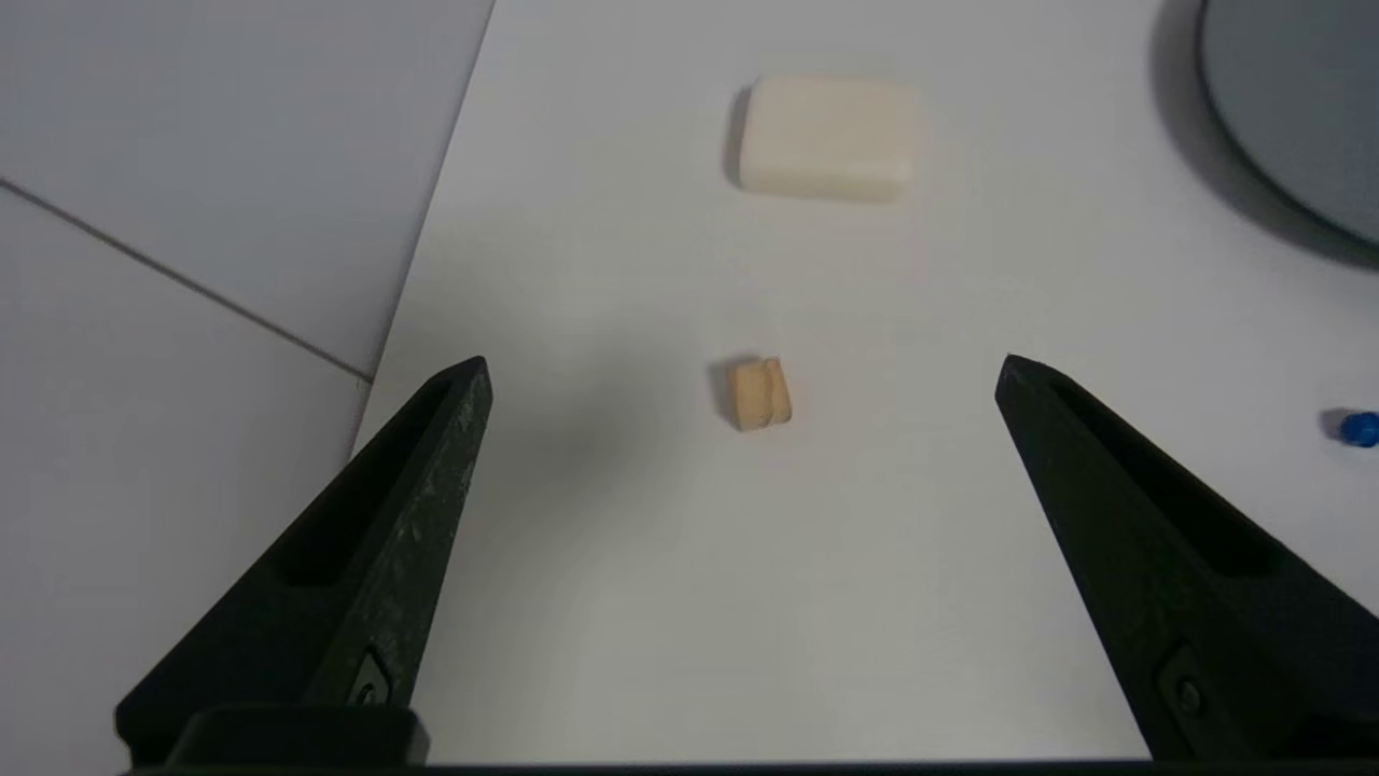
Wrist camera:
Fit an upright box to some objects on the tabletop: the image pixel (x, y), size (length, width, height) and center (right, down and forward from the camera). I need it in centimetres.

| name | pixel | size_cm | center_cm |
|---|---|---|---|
| small wooden block | [758, 391] | [2.8, 2.5, 2.5] | [3.2, 0.5, 32.4] |
| white rectangular block | [804, 136] | [8.2, 5.7, 2.6] | [7.0, -12.4, 35.5] |

